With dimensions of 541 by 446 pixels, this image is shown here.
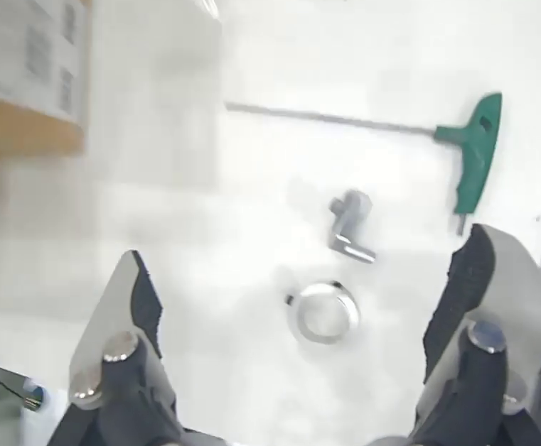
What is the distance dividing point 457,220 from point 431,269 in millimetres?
38

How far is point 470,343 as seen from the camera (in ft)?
0.234

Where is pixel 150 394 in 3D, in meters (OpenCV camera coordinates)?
(-0.027, 0.037, 0.075)

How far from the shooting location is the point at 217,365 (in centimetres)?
27.2

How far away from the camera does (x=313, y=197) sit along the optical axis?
0.246 metres

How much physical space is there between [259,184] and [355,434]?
0.202 meters

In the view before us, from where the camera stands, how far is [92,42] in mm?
302

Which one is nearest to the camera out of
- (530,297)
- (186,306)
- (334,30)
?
(530,297)

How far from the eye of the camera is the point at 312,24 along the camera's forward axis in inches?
9.56

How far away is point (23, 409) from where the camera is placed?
26.10 inches

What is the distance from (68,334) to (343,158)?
0.285 m

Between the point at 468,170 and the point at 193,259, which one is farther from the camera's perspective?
the point at 193,259

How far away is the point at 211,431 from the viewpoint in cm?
27.4

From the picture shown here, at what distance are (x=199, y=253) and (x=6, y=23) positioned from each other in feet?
0.664

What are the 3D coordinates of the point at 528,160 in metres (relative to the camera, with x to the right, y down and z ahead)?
(0.167, -0.042, 0.200)

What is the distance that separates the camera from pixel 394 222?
22.9 centimetres

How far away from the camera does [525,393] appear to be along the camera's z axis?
69 mm

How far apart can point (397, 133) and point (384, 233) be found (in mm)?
70

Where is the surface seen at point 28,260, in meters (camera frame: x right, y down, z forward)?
(-0.223, 0.035, 0.327)

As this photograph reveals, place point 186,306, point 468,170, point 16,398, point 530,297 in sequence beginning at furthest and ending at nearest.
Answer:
1. point 16,398
2. point 186,306
3. point 468,170
4. point 530,297

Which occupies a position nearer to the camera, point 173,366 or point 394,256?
point 394,256

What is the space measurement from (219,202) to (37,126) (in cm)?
14.3
